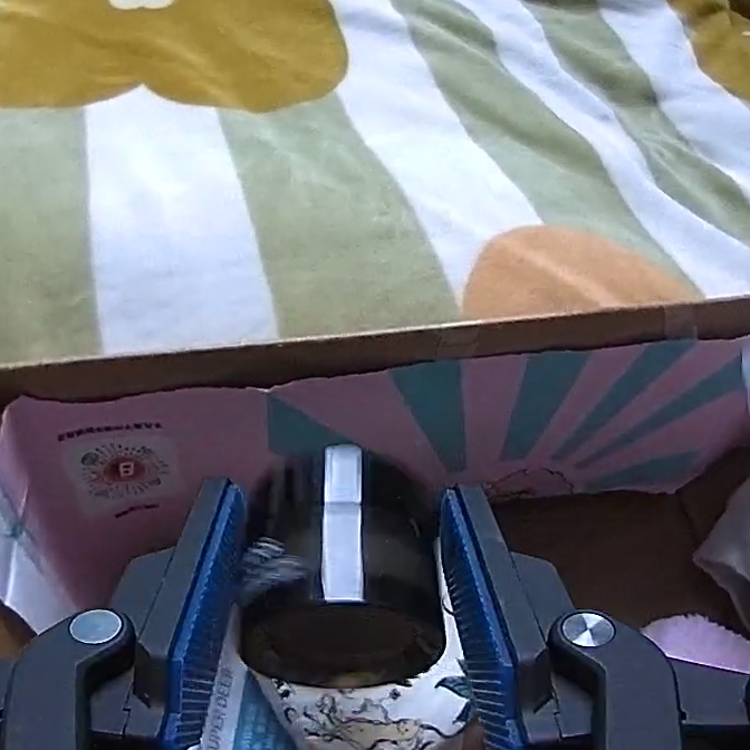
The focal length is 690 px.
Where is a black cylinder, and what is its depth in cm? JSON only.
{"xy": [344, 549], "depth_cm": 9.7}
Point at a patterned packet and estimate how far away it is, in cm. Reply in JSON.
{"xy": [377, 733], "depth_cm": 14.0}
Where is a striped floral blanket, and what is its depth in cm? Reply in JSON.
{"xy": [176, 147], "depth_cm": 30.9}
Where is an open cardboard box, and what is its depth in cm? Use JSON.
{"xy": [344, 359], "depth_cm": 15.4}
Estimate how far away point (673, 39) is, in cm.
50.3
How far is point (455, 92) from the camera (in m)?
0.391
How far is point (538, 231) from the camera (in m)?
0.313
